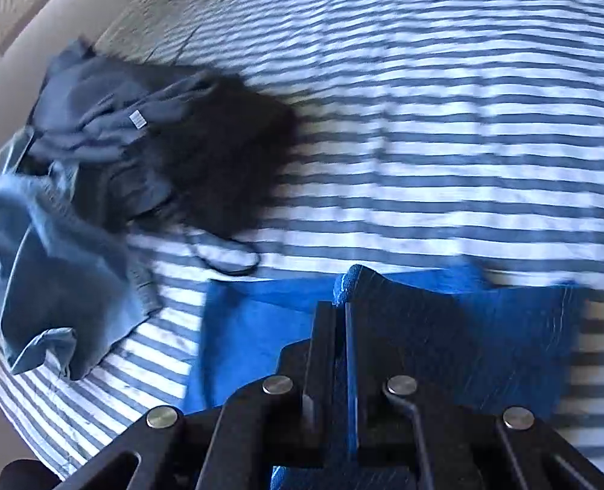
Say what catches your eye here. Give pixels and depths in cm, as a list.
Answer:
- blue fabric [489, 339]: 18.0 cm
- striped bed [458, 111]: 26.8 cm

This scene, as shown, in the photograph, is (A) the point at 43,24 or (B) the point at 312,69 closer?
(B) the point at 312,69

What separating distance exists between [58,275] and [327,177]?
28.2cm

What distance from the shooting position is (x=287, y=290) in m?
0.262

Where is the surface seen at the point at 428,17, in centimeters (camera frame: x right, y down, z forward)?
(12.7, -23.7, 32.3)

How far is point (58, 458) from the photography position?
0.974ft

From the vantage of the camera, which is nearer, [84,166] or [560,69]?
[560,69]

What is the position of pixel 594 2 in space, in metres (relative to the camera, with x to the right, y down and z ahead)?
(0.314, -0.263, 0.250)

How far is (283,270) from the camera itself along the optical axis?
0.905 feet

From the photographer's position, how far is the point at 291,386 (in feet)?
0.269

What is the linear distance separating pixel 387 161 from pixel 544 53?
0.615 feet

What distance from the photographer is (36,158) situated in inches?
14.42

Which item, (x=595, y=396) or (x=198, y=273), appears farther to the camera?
(x=198, y=273)

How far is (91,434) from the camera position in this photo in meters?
0.292

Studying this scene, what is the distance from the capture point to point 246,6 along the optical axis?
0.474 meters

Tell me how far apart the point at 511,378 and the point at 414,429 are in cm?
14.3

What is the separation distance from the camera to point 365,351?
97 mm

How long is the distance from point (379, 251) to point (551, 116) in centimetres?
17.6
